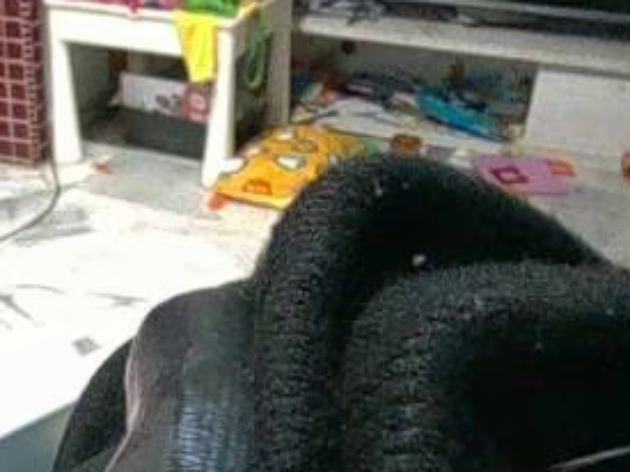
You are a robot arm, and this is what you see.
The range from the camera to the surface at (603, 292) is 3.2 in.
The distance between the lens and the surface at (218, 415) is 2.6 in.
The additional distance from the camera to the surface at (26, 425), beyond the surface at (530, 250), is 11.9 in.
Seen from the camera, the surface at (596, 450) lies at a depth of 3.4 in.
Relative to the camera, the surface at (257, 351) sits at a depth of 2.7 in.
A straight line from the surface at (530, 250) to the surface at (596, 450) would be 0.8 in long.
